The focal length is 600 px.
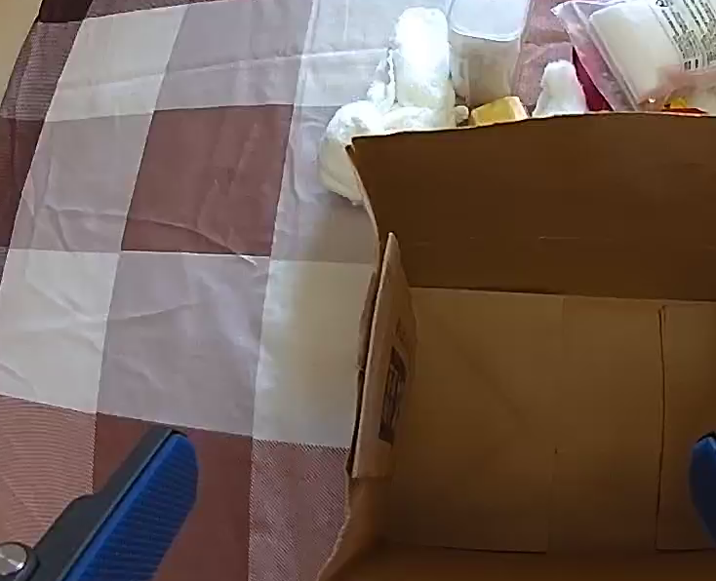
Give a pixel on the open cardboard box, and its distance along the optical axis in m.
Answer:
(649, 410), 0.263 m

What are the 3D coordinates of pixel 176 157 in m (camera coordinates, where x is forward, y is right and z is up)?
(0.328, -0.106, 0.074)

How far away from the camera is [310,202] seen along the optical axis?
31.6cm

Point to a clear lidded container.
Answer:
(490, 25)

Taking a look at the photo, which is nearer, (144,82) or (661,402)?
(661,402)

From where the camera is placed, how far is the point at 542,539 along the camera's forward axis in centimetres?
26.2

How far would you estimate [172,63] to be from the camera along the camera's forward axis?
34.2 centimetres

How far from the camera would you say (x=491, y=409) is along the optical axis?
278 mm

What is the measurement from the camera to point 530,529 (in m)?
0.264

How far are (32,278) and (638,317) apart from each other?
1.115ft

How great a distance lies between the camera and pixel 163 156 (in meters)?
0.329

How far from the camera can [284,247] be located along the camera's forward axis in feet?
1.031

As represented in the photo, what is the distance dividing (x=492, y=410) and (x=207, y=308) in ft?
0.509

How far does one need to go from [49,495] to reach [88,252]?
0.147 metres

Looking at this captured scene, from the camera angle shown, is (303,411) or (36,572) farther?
(303,411)

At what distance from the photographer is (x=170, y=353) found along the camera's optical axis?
312 mm

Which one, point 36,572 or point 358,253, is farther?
point 358,253

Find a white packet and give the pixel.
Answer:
(678, 35)

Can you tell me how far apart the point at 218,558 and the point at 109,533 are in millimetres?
226

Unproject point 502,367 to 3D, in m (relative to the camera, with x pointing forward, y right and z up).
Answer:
(0.280, 0.068, -0.037)
